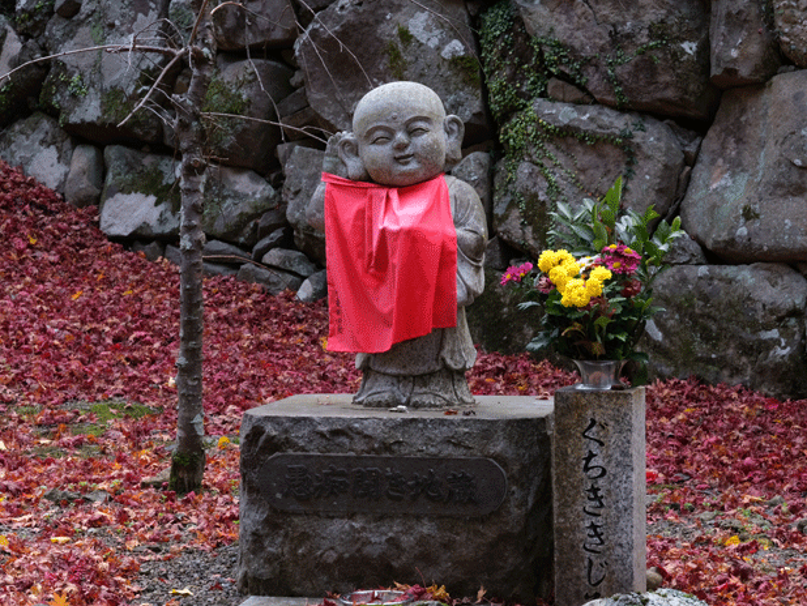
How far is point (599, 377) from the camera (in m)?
4.105
